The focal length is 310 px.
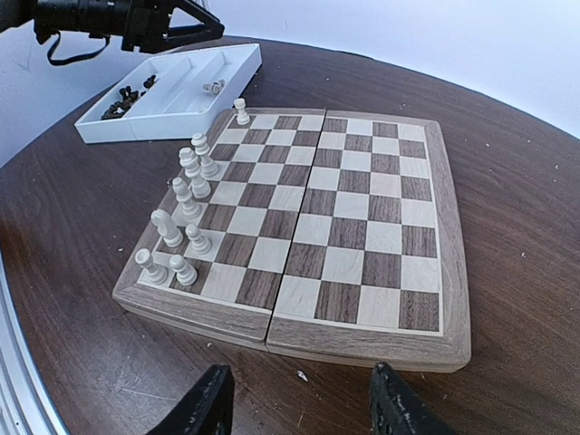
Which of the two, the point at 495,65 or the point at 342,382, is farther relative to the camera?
the point at 495,65

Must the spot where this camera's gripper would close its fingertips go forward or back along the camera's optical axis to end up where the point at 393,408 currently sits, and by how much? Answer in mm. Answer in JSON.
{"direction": "back", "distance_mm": 27}

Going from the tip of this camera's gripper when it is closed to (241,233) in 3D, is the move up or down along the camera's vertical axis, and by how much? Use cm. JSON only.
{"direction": "up", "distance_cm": 3.9}

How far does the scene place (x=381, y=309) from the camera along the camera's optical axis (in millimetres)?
203

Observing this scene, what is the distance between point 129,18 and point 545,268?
47.3 centimetres

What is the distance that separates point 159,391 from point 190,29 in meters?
0.343

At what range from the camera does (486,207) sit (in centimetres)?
28.3

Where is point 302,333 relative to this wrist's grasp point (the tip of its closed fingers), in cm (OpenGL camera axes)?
(0.4, -2.6, -10.5)

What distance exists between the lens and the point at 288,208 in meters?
0.271

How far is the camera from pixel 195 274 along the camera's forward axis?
23.1 centimetres

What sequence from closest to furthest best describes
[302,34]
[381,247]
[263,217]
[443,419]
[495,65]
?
1. [443,419]
2. [381,247]
3. [263,217]
4. [495,65]
5. [302,34]

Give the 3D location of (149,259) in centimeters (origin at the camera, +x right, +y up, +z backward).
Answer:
(-11.0, -3.4, -21.3)

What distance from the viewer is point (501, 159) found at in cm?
32.9

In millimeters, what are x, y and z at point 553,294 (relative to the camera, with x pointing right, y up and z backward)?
(241, -75, -209)

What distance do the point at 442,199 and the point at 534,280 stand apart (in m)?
0.122

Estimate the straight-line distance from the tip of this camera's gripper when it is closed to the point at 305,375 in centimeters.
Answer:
12.5

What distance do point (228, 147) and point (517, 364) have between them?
1.174 ft

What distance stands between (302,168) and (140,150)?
25.8cm

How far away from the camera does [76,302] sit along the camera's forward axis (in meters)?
0.250

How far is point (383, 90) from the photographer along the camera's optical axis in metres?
0.451

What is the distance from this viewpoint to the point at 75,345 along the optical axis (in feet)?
0.721

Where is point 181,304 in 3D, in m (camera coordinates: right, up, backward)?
(-0.086, -0.068, -0.219)

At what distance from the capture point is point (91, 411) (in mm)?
180

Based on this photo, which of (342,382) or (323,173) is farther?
(323,173)

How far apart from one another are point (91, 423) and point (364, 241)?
0.277m

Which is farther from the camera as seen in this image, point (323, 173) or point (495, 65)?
point (495, 65)

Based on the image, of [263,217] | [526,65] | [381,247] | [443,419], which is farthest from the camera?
[526,65]
